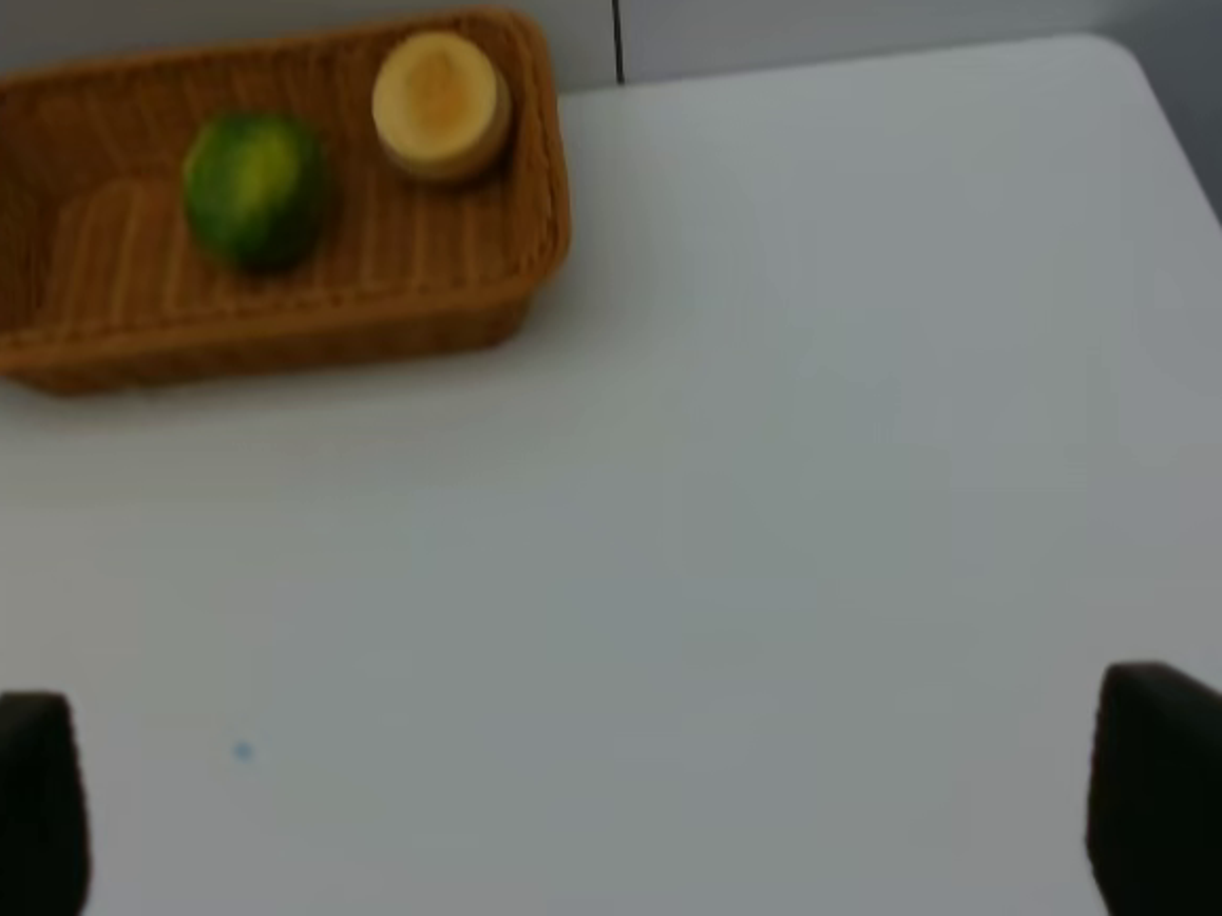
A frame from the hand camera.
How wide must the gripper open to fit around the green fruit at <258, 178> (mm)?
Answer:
66 millimetres
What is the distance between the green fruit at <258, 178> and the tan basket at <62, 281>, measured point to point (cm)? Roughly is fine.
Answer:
13 centimetres
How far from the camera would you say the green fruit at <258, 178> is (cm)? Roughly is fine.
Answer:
59 centimetres
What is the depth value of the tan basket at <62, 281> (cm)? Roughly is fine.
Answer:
64 centimetres
